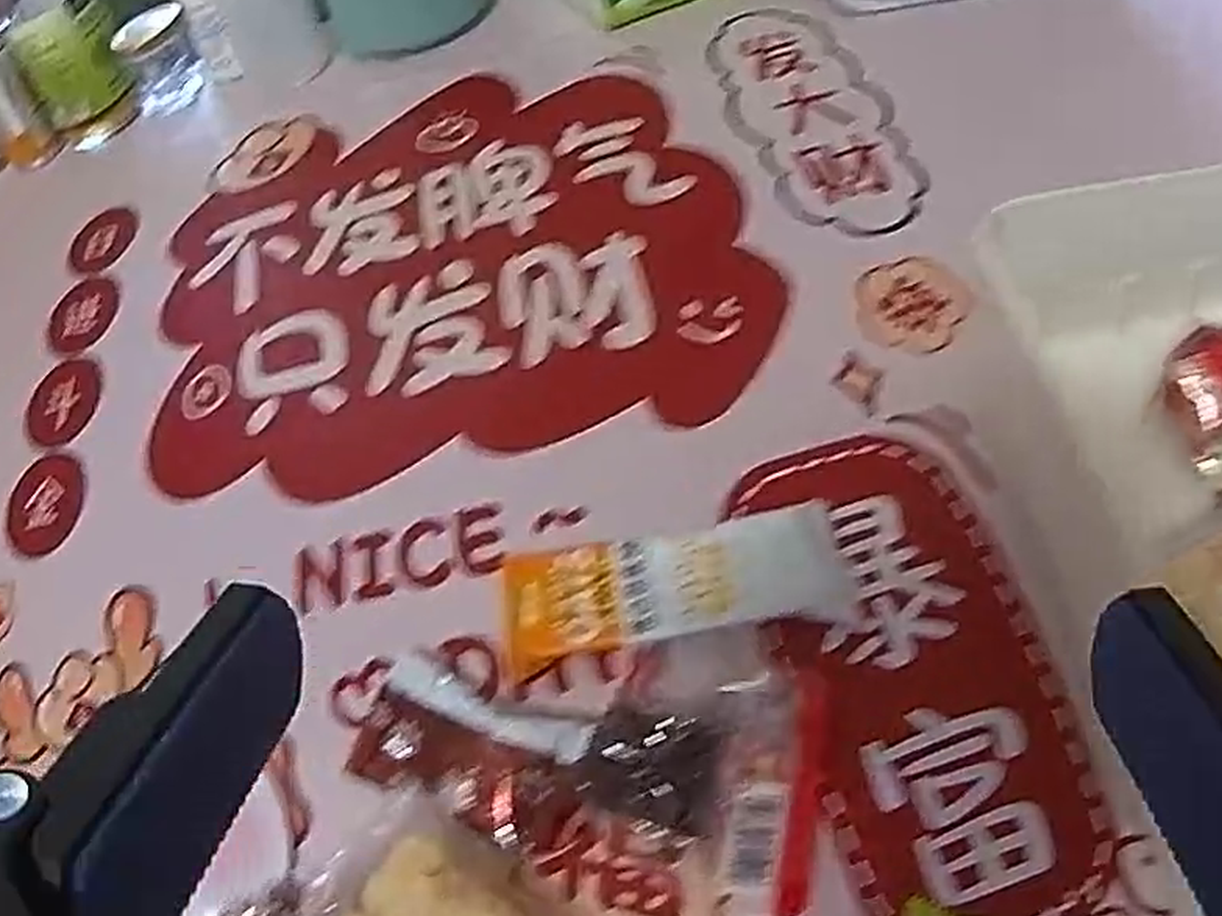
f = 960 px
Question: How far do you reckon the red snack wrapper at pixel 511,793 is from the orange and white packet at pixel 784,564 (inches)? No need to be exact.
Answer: approximately 5 inches

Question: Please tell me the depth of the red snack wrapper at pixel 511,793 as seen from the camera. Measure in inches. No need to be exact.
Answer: approximately 11 inches

